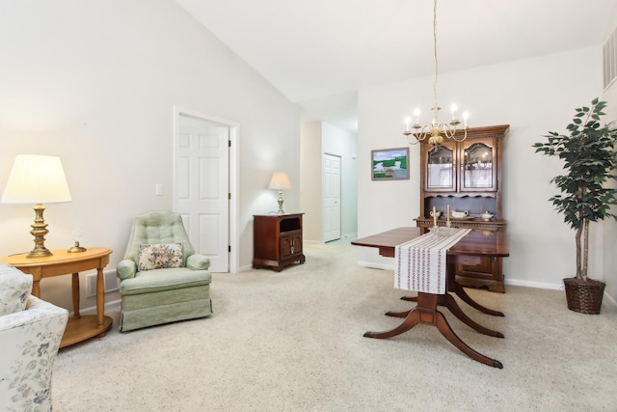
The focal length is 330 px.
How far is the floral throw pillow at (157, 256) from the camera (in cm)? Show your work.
Edges: (138, 258), (183, 256)
Physical span ≈ 40.5 cm
Span in pixels = √((183 - 138)² + (258 - 256)²) = 45 px
Distance from the camera = focal length × physical span / span in pixels = 330 × 40.5 / 45 = 297.0 cm
